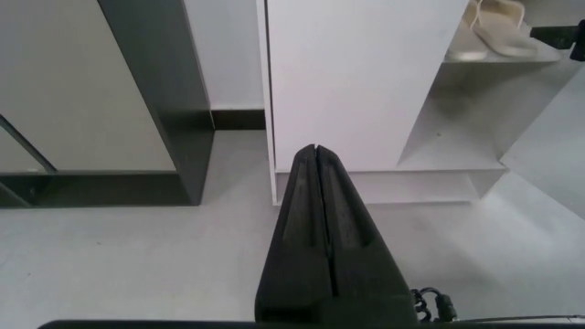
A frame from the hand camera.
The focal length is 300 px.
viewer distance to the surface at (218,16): 664 millimeters
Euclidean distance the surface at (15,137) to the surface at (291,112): 510 millimeters
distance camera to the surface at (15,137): 545 millimeters
